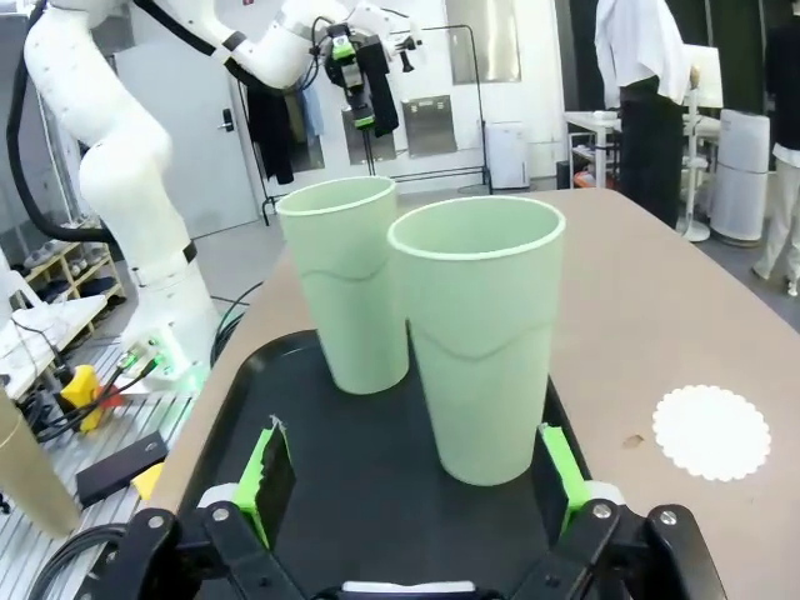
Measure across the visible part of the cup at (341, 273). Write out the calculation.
Physical size: about 17.1 cm
Opposite edges: (335, 180), (350, 393)
Size in pixels = sqrt((350 - 335)^2 + (393 - 180)^2) = 214 px
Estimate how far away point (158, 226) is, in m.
0.571
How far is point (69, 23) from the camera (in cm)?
41.6
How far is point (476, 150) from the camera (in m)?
3.727
